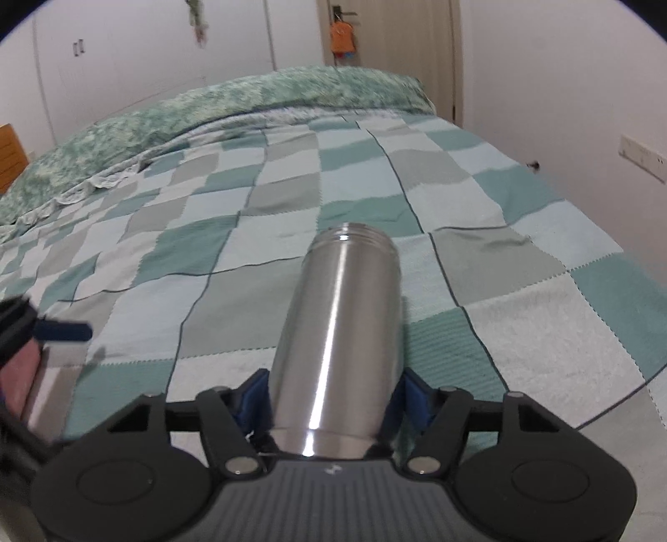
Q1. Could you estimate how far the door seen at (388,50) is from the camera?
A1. roughly 58in

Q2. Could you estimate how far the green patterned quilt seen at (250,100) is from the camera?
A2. roughly 26in

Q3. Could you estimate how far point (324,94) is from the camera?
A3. roughly 27in

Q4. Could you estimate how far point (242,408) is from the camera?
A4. roughly 4in

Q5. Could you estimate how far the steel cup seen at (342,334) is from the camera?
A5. roughly 5in

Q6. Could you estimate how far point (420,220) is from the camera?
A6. roughly 12in

